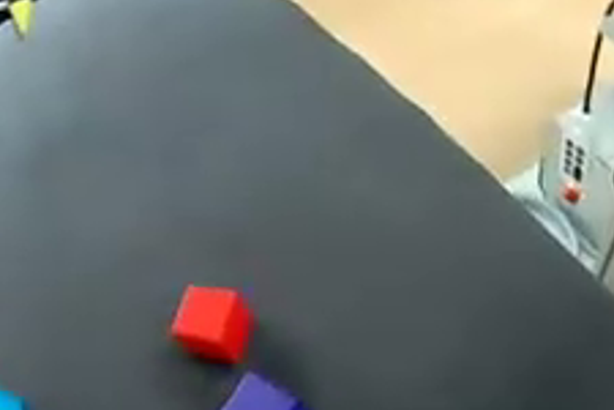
<question>Someone facing the camera is told to glance toward the red cube located at <211, 326>. With 12 o'clock straight ahead, should they glance nearer 9 o'clock or 3 o'clock?</question>
<answer>3 o'clock</answer>
<question>Assuming x increases rightward, does the red cube located at <211, 326> have a smaller x-coordinate than the image's centre pixel?</question>
<answer>yes</answer>
